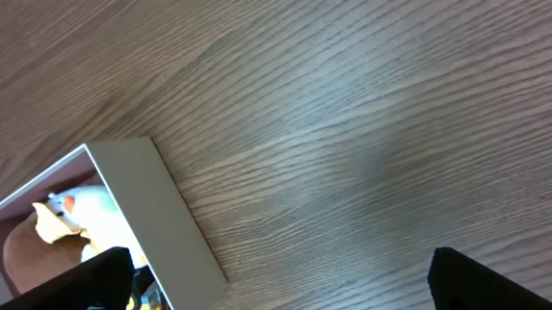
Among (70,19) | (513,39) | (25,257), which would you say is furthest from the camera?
(70,19)

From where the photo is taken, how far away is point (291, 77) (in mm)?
312

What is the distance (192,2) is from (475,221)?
355 mm

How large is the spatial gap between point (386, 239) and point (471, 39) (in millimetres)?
197

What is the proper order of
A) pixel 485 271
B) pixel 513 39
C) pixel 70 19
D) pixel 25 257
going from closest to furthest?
pixel 485 271
pixel 513 39
pixel 25 257
pixel 70 19

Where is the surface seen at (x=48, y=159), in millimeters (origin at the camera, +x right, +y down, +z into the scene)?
(-295, 6, 403)

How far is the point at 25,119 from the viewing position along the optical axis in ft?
1.33

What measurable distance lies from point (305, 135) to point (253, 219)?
0.11 m

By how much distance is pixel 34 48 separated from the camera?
38.9cm

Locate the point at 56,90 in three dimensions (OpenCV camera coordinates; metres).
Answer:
(-0.275, -0.080, 0.388)

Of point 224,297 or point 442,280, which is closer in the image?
point 442,280

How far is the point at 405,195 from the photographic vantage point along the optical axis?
0.977 feet

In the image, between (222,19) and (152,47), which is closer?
(222,19)

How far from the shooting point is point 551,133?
26.2 cm

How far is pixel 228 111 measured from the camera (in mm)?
333

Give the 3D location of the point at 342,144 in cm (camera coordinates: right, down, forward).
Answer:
(6.5, -1.0, 30.7)

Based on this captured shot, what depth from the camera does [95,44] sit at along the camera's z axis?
36.5cm

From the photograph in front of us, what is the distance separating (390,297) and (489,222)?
0.12 m

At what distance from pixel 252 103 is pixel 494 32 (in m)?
0.23

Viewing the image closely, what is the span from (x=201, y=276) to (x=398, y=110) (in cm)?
25.8

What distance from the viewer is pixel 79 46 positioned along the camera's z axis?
37.1cm

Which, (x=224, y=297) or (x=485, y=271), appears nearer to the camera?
(x=485, y=271)

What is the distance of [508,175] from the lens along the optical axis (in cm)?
27.4
